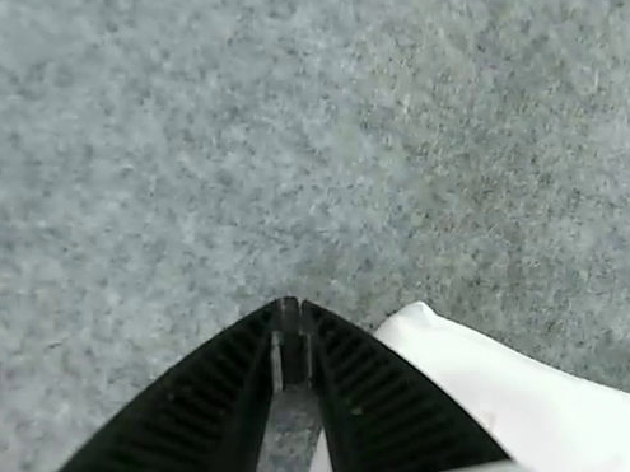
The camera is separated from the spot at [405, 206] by 0.142 m.
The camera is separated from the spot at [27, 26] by 0.118 m.
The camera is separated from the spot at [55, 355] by 0.124 m.
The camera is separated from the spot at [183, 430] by 0.090 m.
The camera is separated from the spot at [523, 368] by 0.141 m.
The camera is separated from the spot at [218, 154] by 0.130 m.
